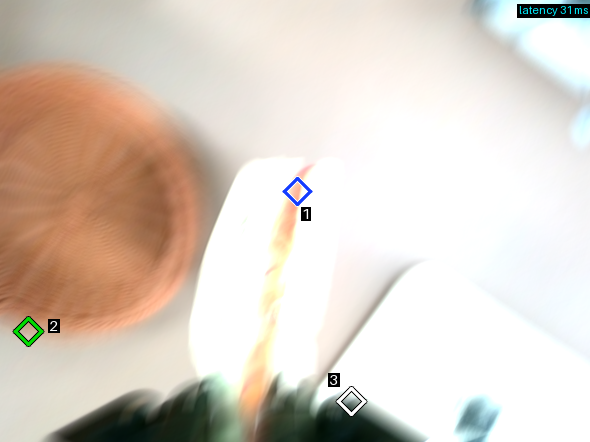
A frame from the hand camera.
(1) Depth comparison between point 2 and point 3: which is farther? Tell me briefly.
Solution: Looks like point 2.
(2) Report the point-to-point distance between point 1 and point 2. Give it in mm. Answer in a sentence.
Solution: It's about 441 mm.
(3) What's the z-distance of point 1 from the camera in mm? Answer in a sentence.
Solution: It's 155 mm away.
